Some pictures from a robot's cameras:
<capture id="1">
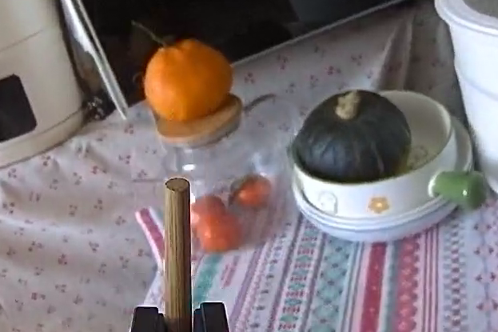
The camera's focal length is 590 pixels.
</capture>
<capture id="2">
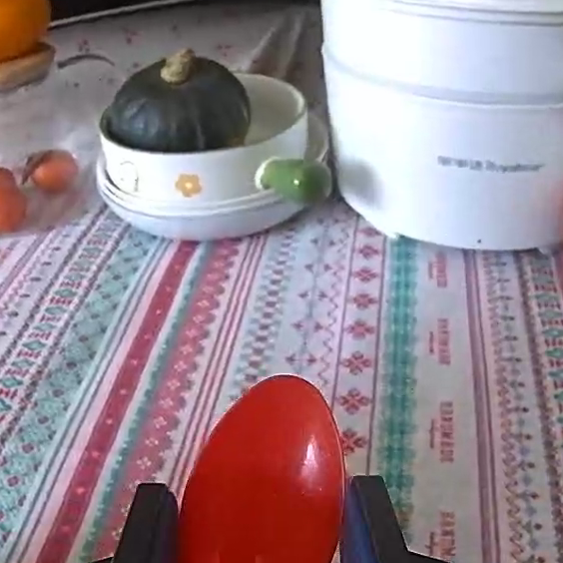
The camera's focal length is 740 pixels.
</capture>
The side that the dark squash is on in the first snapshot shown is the right.
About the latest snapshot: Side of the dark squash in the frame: left.
